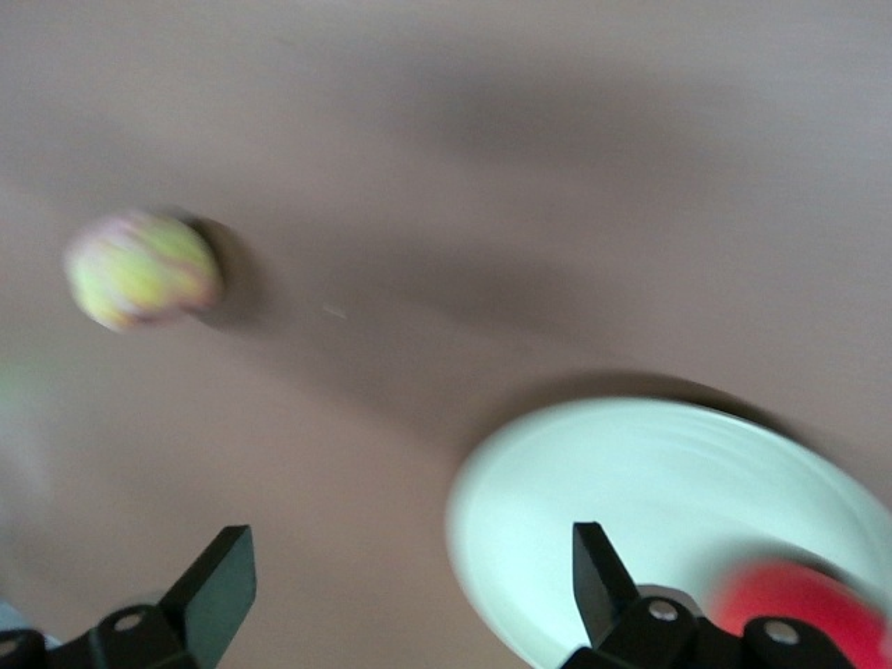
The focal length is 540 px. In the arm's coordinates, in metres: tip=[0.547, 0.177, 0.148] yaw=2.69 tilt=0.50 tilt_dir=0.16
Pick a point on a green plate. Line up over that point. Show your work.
Green plate: pixel (654, 514)
Where the gripper would land: (540, 349)
Gap right in the image ≈ 0.071 m
Gap up in the image ≈ -0.086 m
Image right, in the arm's axes = (cos(yaw), sin(yaw)) = (cos(2.69), sin(2.69)) = (-0.900, 0.436)
Image up, in the arm's axes = (-sin(yaw), cos(yaw)) = (-0.436, -0.900)
Move = gap right × image right + gap up × image up = 0.071 × (-0.900, 0.436) + (-0.086) × (-0.436, -0.900) = (-0.026, 0.108) m
New position = tip + move = (0.547, 0.177) + (-0.026, 0.108) = (0.521, 0.285) m
Length of the move = √((-0.026)² + 0.108²) = 0.111 m
Lined up before the move (within 0.02 m)? 0.111 ≥ 0.02, so no
